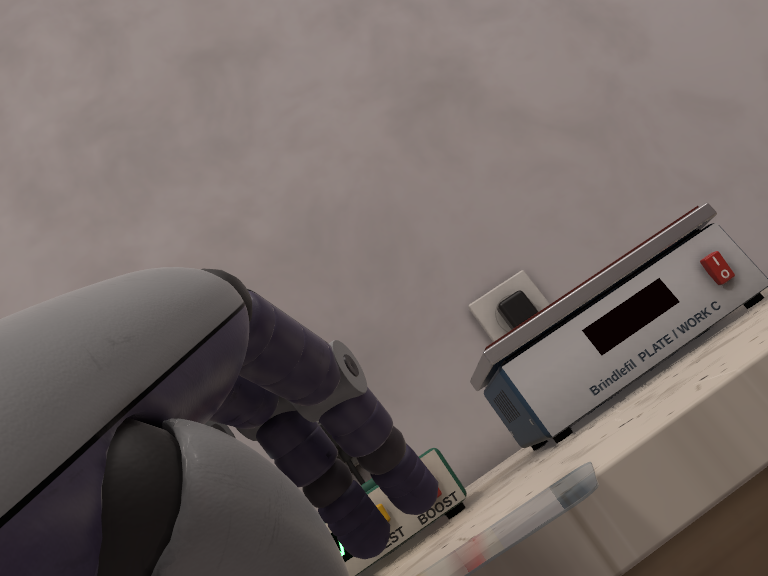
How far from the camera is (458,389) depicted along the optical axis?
74.4 centimetres

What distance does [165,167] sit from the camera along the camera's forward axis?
2.813 feet

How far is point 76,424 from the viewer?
71 millimetres

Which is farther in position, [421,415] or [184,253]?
[184,253]

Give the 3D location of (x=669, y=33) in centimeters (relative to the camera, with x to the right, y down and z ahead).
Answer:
(39.9, -35.6, 87.9)

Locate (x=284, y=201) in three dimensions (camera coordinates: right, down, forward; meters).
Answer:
(-0.132, -0.115, 0.832)

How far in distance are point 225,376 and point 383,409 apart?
7.9cm

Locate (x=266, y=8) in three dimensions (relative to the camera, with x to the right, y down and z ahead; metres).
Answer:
(-0.174, -0.414, 0.930)

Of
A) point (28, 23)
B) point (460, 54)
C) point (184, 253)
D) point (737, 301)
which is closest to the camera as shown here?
point (737, 301)

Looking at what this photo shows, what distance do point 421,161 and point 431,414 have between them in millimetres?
333

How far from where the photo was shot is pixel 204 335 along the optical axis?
10.6 cm

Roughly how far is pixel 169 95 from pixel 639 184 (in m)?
0.66

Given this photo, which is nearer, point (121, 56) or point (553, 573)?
point (553, 573)

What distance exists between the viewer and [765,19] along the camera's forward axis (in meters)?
0.88

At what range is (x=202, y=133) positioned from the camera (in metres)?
0.87

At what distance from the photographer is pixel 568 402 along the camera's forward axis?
1.409 feet

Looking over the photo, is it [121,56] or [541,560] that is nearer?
[541,560]

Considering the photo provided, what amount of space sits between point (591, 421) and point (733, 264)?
0.16 metres

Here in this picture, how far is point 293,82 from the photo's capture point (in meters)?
0.89

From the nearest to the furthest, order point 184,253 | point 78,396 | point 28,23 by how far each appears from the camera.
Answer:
point 78,396 → point 184,253 → point 28,23

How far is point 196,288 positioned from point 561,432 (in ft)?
1.20

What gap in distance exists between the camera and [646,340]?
43.9 centimetres

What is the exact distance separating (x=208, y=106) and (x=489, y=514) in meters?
0.75
